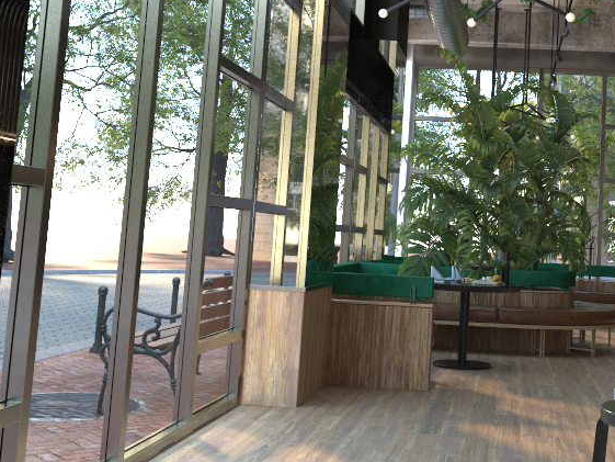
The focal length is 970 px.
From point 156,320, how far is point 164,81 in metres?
1.23

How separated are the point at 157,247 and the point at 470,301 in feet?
18.6

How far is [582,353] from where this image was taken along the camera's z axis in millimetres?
10149

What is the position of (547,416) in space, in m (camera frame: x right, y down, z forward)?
(1.60, 1.25, 6.52)

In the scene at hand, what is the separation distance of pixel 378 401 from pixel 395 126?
4.58 metres

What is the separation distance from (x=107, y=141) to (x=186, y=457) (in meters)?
1.71

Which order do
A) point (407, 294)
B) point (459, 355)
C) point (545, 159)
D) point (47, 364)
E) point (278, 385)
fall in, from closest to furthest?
point (47, 364) < point (278, 385) < point (407, 294) < point (459, 355) < point (545, 159)

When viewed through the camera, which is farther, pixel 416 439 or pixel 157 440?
pixel 416 439

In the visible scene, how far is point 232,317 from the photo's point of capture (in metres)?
6.67

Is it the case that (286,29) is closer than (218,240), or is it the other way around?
(218,240)

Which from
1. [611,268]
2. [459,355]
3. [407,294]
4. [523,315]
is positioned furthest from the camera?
[611,268]

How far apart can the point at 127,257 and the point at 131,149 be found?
1.65 ft

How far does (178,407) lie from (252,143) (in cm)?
185

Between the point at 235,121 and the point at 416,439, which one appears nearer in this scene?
the point at 416,439

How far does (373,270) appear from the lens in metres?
10.5

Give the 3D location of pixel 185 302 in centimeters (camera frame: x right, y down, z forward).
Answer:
(-66, 39, 571)

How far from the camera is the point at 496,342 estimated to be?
10.2 m

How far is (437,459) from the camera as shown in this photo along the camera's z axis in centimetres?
523

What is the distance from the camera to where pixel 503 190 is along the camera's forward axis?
10.2 metres

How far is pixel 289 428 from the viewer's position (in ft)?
19.6

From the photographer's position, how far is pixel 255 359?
6725 millimetres

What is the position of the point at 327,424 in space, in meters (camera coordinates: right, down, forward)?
(0.14, 1.16, 6.13)

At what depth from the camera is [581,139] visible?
46.8ft
